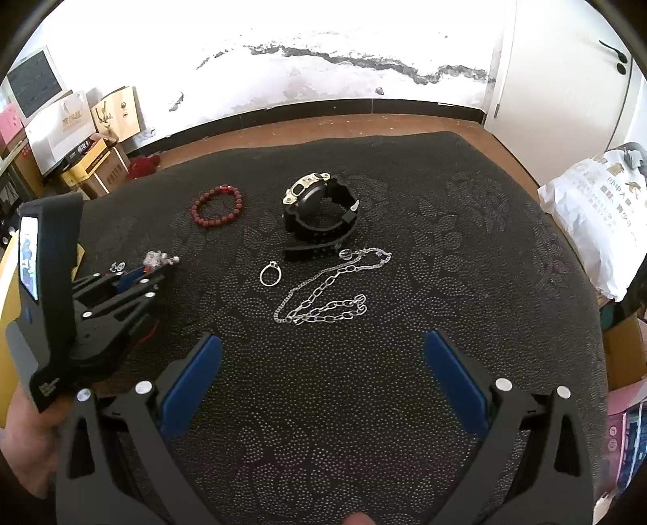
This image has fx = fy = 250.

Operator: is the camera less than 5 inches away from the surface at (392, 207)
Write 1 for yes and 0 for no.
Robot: 0
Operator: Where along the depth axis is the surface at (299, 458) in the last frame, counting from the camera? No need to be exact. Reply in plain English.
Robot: The distance between the lens and the surface at (299, 458) in the last frame is 5 inches.
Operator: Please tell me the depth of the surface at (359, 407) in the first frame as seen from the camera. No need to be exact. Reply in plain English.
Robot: The camera is separated from the surface at (359, 407) in the first frame by 6 inches.
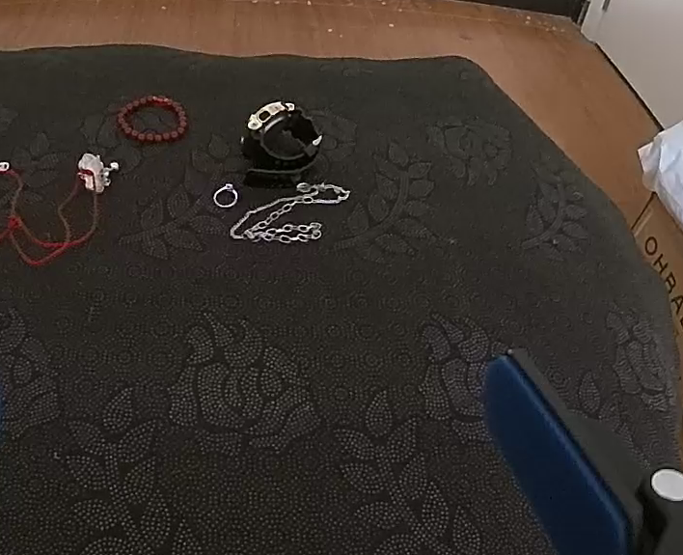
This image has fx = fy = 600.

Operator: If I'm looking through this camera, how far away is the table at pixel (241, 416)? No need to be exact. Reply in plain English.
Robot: From where the picture was taken, the table at pixel (241, 416) is about 14 inches away.
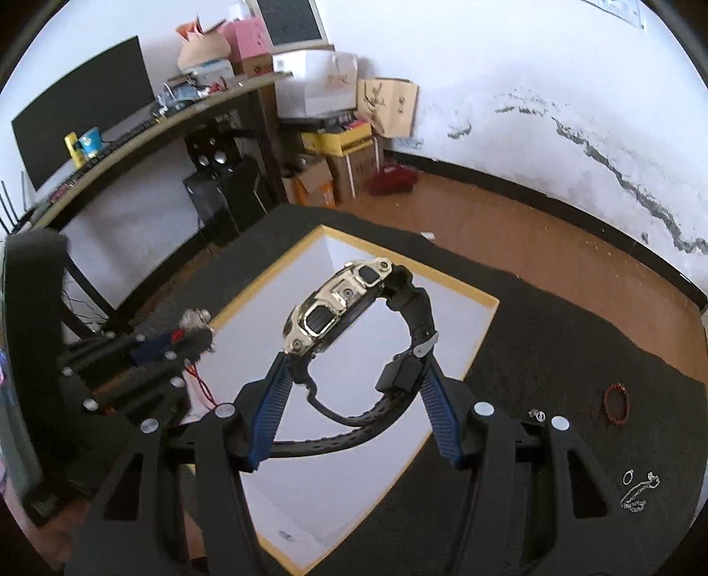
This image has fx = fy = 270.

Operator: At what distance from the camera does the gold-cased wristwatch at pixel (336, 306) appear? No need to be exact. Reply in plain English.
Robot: The gold-cased wristwatch at pixel (336, 306) lies at roughly 4 inches from the camera.
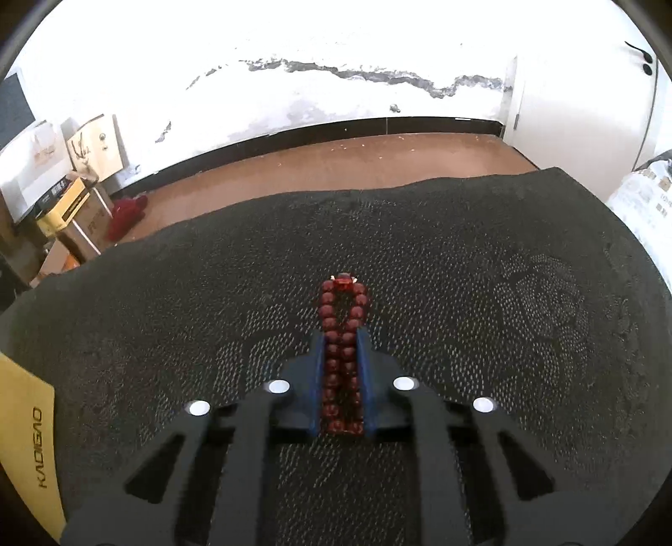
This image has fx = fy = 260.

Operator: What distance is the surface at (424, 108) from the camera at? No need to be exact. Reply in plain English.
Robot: The distance from the camera to the surface at (424, 108) is 45 inches.
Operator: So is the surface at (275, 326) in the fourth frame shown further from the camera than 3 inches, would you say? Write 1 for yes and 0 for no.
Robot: 1
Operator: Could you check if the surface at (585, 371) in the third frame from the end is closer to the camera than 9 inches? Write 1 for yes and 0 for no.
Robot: 0
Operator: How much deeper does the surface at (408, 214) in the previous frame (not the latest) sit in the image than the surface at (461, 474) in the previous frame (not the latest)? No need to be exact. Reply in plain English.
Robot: From the camera, the surface at (408, 214) in the previous frame (not the latest) is more distant than the surface at (461, 474) in the previous frame (not the latest) by 42 inches.
